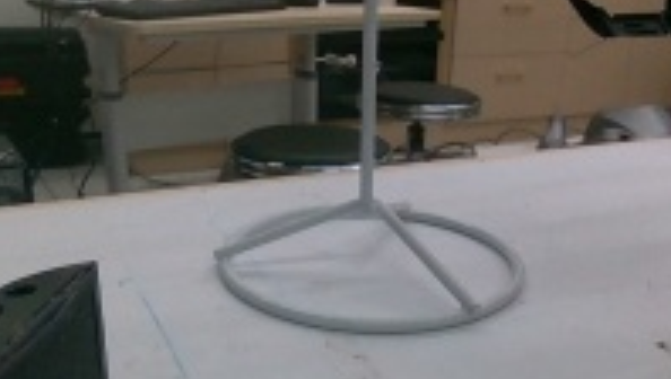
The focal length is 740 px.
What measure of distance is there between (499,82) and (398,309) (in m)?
2.621

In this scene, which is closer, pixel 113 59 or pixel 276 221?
pixel 276 221

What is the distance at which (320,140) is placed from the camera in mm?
1477

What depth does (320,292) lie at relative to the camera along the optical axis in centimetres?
31.7

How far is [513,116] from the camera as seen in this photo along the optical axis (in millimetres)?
2888

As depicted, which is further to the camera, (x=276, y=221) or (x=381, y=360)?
(x=276, y=221)

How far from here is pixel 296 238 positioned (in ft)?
1.245

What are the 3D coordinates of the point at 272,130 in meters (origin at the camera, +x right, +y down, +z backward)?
(-0.134, -0.121, -1.578)

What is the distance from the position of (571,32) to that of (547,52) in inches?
4.85

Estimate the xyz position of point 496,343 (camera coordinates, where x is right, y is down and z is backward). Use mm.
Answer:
(61, 59, -278)

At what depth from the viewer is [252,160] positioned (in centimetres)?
136.2

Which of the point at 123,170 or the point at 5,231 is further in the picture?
the point at 123,170

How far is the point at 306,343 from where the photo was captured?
276mm

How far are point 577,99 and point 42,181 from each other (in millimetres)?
2044

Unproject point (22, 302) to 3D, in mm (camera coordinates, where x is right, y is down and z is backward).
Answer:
(-35, 13, -80)

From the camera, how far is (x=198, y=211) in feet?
1.364

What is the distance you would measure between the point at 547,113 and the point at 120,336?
2.851 m

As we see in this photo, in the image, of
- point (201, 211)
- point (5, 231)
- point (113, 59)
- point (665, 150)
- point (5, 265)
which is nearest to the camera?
point (5, 265)

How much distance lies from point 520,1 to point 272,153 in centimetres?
170.0

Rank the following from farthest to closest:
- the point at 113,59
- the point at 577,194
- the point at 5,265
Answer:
the point at 113,59
the point at 577,194
the point at 5,265

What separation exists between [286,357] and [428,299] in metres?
0.077

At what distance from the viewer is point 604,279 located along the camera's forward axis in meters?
0.338

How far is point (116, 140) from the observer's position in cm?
185.6
